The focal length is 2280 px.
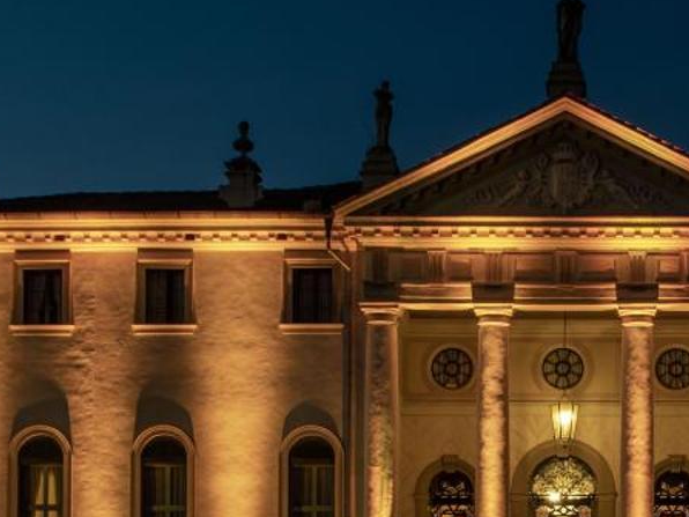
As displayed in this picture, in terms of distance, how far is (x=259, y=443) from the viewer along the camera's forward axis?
42336 mm

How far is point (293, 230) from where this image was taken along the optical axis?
42.4 meters

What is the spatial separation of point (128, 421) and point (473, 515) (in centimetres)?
668

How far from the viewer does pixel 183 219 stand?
4255cm

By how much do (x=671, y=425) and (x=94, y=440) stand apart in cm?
1080

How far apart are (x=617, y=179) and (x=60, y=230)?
10356mm

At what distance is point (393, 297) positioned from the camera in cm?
4105

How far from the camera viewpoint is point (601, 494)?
43.6 meters

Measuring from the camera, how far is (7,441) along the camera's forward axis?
42831 mm

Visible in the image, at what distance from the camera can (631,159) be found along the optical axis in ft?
134

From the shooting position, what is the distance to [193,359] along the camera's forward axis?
4260cm

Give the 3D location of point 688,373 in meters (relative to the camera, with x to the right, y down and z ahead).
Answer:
(6.55, 2.18, 43.17)

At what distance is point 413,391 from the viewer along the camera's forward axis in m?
43.5

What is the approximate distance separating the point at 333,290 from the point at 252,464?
3526mm

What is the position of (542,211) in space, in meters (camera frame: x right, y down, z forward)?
(3.56, -0.86, 40.93)

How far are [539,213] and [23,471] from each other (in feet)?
35.3

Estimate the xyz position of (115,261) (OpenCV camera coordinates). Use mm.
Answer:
(-4235, 73, 43063)

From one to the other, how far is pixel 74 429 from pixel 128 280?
2.93 m
